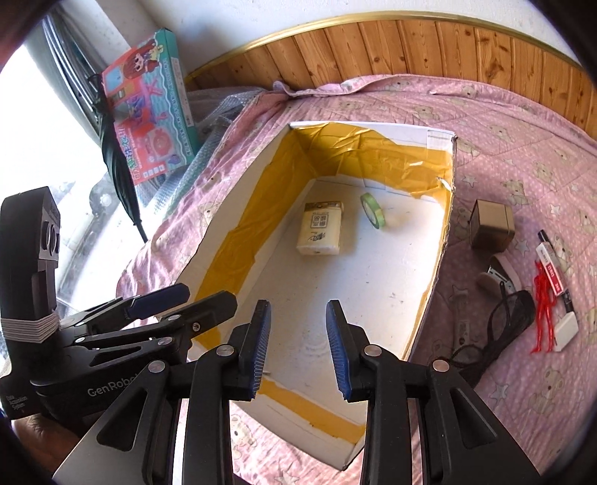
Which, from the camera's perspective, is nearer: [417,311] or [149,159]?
[417,311]

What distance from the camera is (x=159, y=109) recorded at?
0.514 metres

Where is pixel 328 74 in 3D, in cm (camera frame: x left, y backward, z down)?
(-9.1, -50.1, -47.9)

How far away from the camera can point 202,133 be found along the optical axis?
0.615 m

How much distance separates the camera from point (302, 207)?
36.3 centimetres

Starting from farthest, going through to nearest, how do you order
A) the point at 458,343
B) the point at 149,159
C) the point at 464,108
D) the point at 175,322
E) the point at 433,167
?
the point at 149,159
the point at 464,108
the point at 433,167
the point at 458,343
the point at 175,322

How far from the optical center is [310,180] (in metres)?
0.376

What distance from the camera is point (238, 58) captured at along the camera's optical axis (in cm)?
53.3

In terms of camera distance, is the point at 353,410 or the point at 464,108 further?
the point at 464,108

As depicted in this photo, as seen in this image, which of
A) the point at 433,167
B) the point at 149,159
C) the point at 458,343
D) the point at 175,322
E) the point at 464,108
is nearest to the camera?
the point at 175,322

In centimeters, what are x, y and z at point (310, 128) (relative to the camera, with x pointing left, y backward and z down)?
(-2.1, -28.5, -16.2)

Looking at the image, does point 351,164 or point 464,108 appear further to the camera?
point 464,108

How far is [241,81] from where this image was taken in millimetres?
623

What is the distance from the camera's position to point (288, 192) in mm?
342

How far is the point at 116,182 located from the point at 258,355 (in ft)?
2.210

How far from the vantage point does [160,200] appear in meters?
0.622

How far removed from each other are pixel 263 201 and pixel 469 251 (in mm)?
283

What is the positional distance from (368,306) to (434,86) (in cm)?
53.5

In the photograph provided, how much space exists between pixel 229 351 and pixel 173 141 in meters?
0.707

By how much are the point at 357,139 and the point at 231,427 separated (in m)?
0.410

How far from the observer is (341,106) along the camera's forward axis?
0.470m

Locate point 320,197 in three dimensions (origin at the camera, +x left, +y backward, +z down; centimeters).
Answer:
(-4.0, -35.9, -8.0)

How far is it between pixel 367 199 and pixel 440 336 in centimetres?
18.4
